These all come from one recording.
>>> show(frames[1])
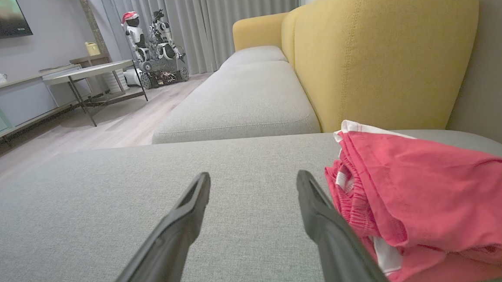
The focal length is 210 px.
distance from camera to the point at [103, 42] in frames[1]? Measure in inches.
121.0 inches
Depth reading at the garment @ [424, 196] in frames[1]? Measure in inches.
7.1 inches
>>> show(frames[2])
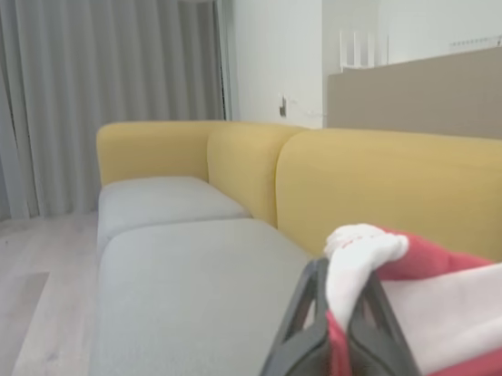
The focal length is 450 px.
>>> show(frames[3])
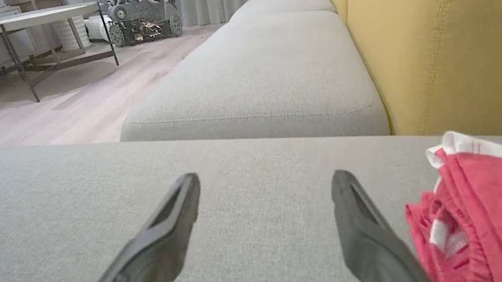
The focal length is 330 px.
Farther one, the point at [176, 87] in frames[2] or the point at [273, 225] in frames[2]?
the point at [176, 87] in frames[2]
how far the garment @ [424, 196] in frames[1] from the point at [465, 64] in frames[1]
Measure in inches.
19.9 inches
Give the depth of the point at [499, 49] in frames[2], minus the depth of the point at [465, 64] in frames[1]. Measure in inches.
20.2 inches
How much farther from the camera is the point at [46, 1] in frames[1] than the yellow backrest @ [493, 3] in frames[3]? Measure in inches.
81.0 inches
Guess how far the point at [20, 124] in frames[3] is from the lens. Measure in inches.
67.7 inches
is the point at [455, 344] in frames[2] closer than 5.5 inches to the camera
yes
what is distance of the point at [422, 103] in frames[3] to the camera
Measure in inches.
21.4 inches
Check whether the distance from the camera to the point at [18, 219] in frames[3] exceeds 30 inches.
no
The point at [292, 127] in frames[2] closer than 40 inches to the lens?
no
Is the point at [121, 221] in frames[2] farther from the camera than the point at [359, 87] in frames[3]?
yes
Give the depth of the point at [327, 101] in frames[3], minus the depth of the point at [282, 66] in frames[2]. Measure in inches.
-68.9 inches
